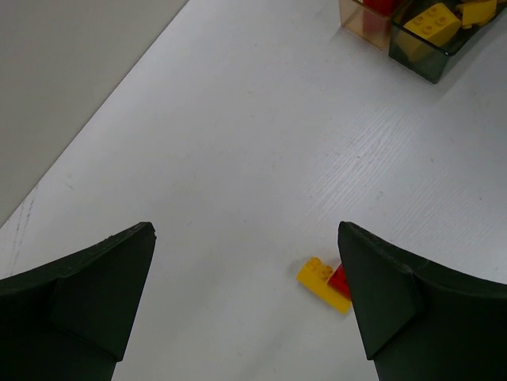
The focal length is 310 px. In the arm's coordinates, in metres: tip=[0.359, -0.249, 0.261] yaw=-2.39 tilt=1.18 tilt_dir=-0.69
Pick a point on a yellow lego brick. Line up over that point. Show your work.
Yellow lego brick: at (314, 275)
Spot straight below the gripper: (309, 258)
Gap right in the picture ≈ 0.006 m
Gap up in the picture ≈ -0.020 m
Picture right, in the arm's axes = (cos(yaw), sin(yaw)) = (cos(-2.39), sin(-2.39)) = (-0.731, -0.683)
Picture up, in the arm's axes = (-sin(yaw), cos(yaw)) = (0.683, -0.731)
Move = gap right × picture right + gap up × picture up = 0.006 × (-0.731, -0.683) + (-0.020) × (0.683, -0.731) = (-0.018, 0.011) m
Goal = tip + move = (0.359, -0.249) + (-0.018, 0.011) = (0.341, -0.238) m
Distance to move = √((-0.018)² + 0.011²) = 0.021 m
Lined up already (within 0.02 m)? 0.021 ≥ 0.02, so no
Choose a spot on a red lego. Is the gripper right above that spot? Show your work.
Red lego: at (337, 281)
Spot straight below the gripper: (309, 258)
Gap right in the picture ≈ 0.031 m
Gap up in the picture ≈ -0.027 m
Picture right, in the arm's axes = (cos(yaw), sin(yaw)) = (cos(-2.39), sin(-2.39)) = (-0.731, -0.683)
Picture up, in the arm's axes = (-sin(yaw), cos(yaw)) = (0.683, -0.731)
Move = gap right × picture right + gap up × picture up = 0.031 × (-0.731, -0.683) + (-0.027) × (0.683, -0.731) = (-0.041, -0.001) m
Goal = tip + move = (0.359, -0.249) + (-0.041, -0.001) = (0.318, -0.250) m
Distance to move = √((-0.041)² + (-0.001)²) = 0.041 m
Lined up (within 0.02 m)? 0.041 ≥ 0.02, so no
